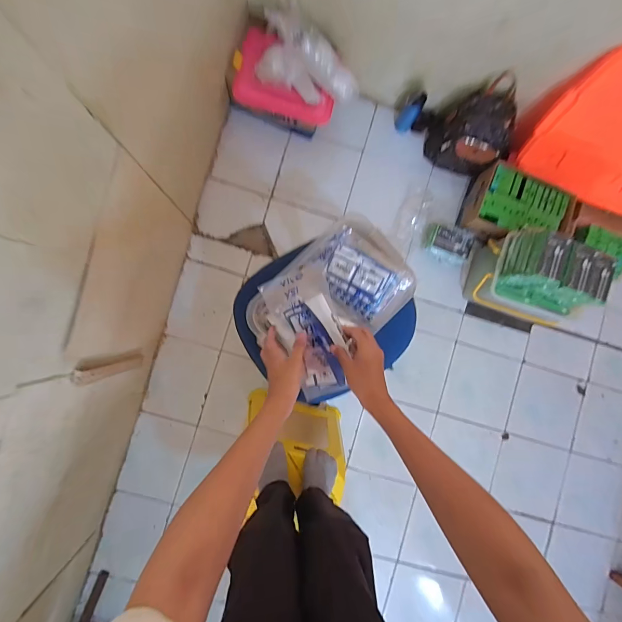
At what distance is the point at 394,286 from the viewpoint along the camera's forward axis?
69.5 cm

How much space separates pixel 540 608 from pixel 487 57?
1.30 metres

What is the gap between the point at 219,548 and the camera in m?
0.29

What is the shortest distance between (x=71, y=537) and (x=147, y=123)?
1.16 meters

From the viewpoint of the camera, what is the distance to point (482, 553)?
303 mm

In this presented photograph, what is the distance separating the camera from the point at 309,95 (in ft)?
3.75

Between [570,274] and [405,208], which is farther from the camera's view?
[405,208]

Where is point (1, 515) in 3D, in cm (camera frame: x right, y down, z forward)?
(-57.9, 38.2, 65.0)

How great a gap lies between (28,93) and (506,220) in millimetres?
1319

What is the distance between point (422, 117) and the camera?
1.28m

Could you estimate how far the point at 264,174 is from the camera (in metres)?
1.32

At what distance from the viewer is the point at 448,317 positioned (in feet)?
4.46

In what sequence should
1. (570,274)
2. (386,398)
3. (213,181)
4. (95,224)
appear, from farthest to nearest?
(213,181), (570,274), (95,224), (386,398)

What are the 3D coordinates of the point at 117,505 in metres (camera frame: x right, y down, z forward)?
(-0.659, 0.664, 1.184)

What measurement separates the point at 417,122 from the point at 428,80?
14.1 centimetres

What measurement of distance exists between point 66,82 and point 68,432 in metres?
0.71

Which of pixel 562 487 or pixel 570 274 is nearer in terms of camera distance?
pixel 570 274

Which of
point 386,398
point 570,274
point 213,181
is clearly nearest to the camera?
point 386,398

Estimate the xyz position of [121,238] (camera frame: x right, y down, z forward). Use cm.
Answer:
(-43.5, -16.7, 79.8)

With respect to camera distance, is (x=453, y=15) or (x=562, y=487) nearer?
(x=453, y=15)

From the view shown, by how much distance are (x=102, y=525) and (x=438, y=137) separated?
5.903ft

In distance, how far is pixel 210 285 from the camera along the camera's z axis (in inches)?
50.38

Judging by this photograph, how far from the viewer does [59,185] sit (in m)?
0.59
